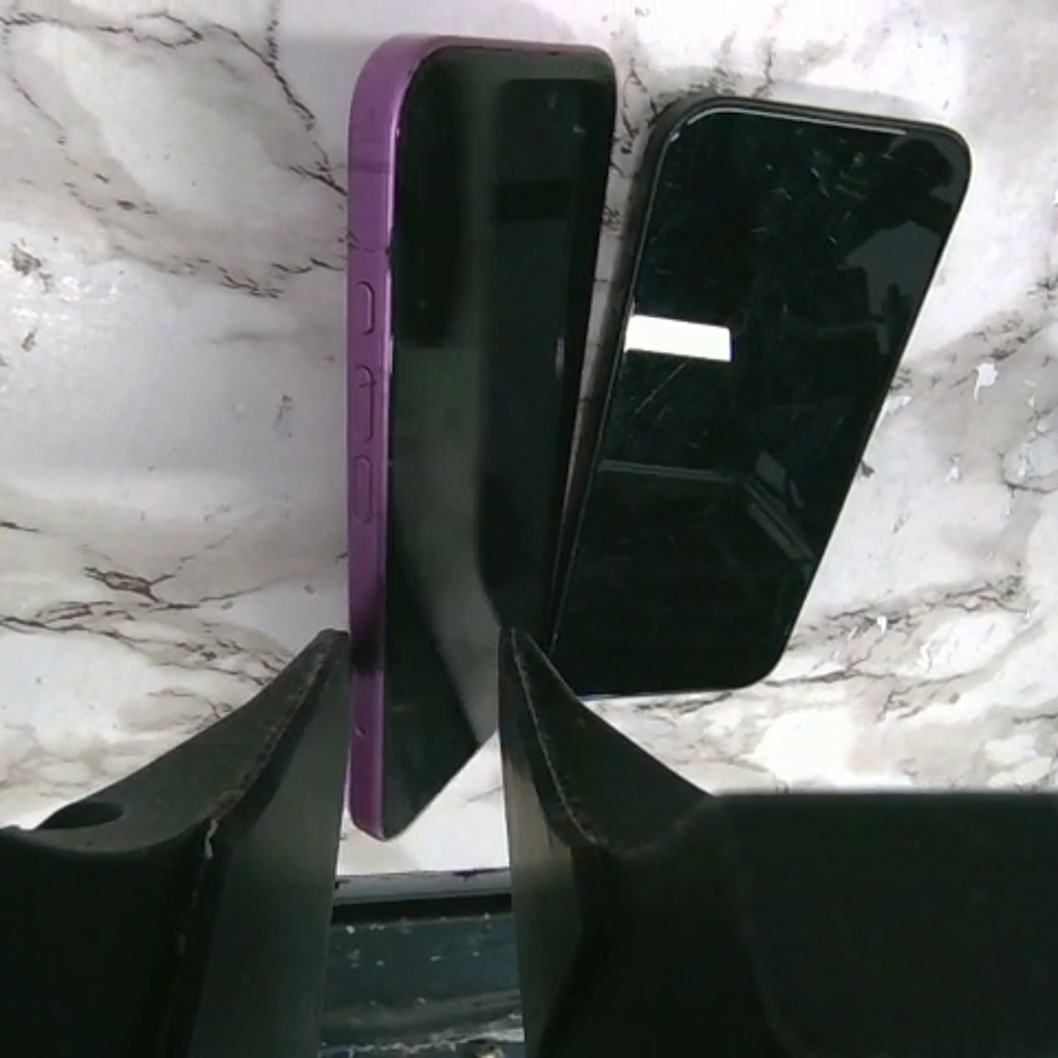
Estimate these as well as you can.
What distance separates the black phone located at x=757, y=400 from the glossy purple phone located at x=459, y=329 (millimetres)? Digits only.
81
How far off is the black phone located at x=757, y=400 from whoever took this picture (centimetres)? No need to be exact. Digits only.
19
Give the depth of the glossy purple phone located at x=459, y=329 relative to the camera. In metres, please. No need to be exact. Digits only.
0.15
